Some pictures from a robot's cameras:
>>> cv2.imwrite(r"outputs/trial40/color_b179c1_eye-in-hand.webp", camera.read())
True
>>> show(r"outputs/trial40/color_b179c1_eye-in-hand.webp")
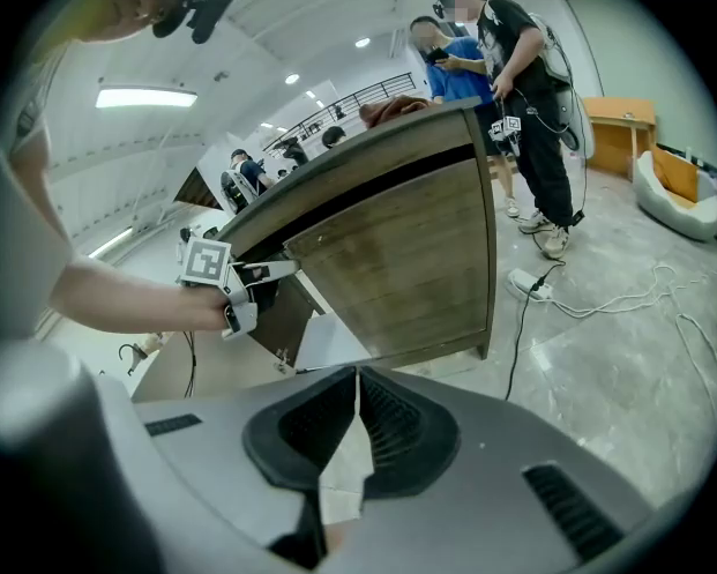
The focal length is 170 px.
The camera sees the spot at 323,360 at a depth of 0.67 m.
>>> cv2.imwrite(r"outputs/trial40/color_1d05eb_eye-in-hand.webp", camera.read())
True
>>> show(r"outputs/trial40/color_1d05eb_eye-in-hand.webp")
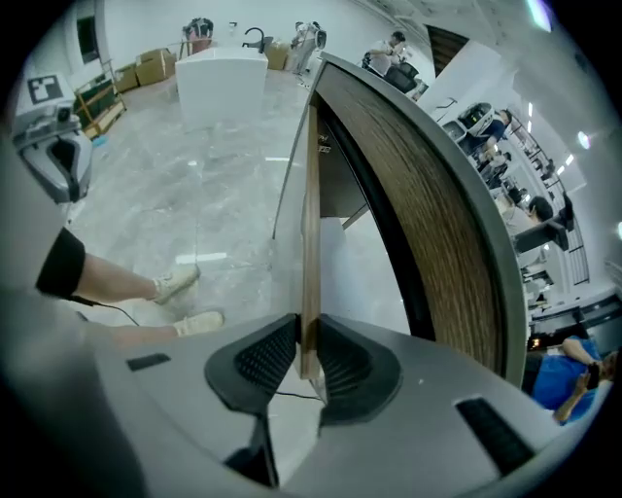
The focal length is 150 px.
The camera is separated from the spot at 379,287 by 0.89 m.
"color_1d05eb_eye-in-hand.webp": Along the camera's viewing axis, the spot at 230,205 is 0.80 m out.
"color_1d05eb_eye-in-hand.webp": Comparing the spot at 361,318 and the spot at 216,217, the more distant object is the spot at 216,217.
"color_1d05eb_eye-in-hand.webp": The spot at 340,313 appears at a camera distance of 0.56 m.
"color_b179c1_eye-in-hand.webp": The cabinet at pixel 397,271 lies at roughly 0.34 m from the camera.
